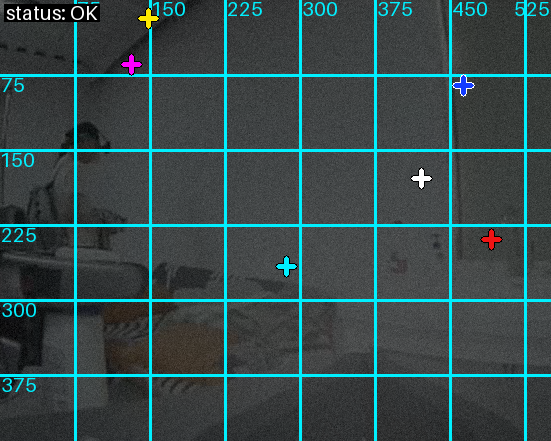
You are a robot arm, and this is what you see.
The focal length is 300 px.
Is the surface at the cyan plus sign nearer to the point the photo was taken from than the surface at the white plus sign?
no
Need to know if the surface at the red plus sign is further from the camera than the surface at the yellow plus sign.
no
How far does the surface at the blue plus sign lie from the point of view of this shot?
3.5 ft
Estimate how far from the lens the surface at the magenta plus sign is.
9.3 ft
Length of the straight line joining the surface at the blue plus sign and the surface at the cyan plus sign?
4.2 ft
